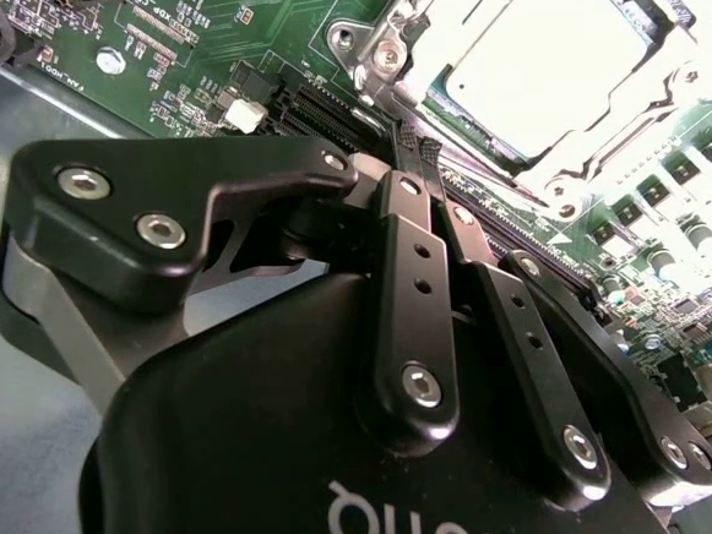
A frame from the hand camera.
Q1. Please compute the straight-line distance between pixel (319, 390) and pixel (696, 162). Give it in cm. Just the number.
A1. 14.8

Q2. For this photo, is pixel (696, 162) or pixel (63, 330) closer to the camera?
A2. pixel (63, 330)

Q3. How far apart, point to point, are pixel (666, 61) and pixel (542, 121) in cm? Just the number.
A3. 3.4

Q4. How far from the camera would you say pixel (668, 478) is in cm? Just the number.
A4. 8.5

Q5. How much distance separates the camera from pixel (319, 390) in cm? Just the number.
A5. 7.2

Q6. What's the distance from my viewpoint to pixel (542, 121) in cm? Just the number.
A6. 14.0

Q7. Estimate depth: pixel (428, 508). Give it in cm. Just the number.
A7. 6.4

